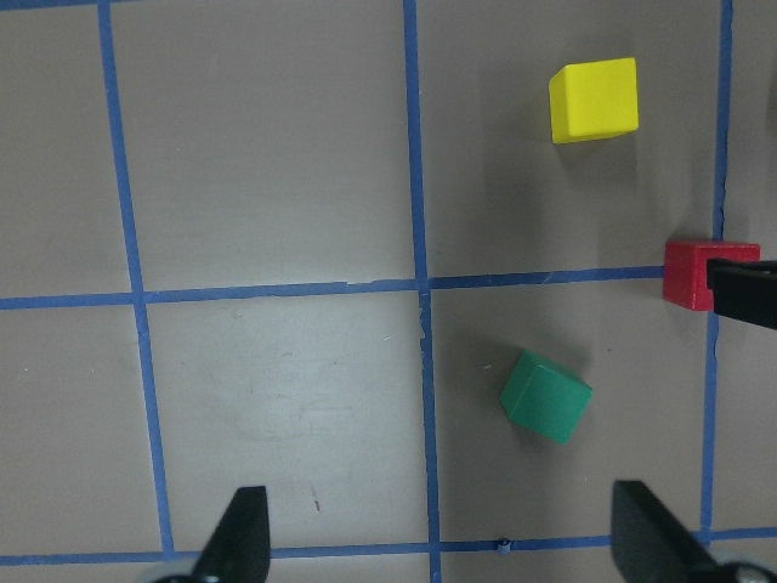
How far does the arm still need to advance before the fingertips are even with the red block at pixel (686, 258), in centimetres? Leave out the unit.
27.4
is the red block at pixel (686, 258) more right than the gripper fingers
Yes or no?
yes
